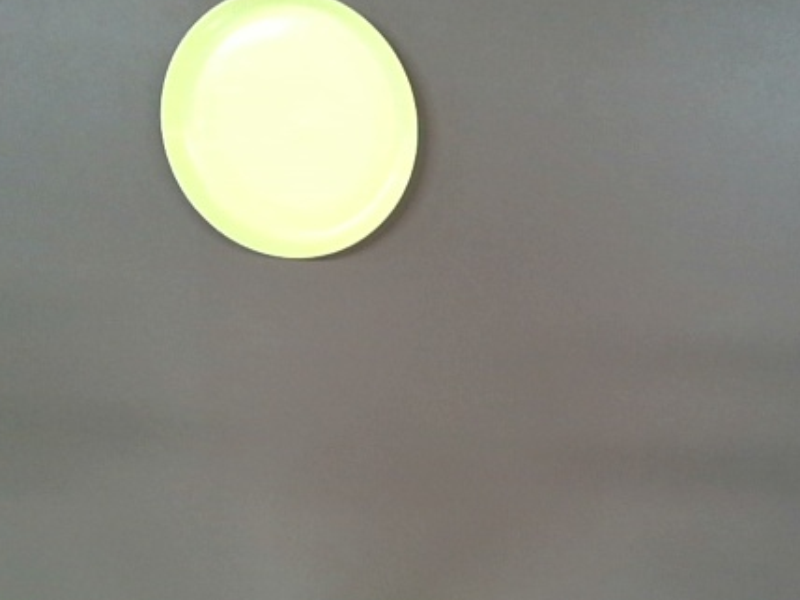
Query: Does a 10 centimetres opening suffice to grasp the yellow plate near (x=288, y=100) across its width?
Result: no
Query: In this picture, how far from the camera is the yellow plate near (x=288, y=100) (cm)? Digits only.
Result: 52.8
